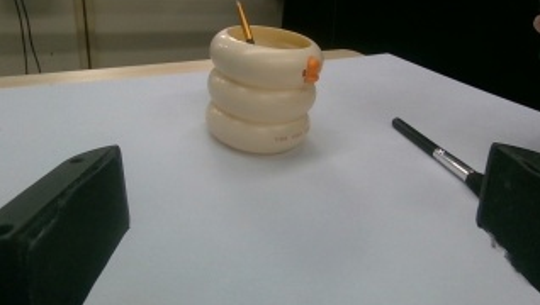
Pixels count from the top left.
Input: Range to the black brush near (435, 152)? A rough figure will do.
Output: 38 cm.
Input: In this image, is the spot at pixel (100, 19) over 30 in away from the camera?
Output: Yep.
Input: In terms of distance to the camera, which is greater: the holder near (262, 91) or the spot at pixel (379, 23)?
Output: The spot at pixel (379, 23).
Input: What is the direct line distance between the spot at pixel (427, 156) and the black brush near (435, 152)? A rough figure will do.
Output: 1 cm.
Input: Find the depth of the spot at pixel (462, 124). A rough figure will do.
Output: 47 cm.
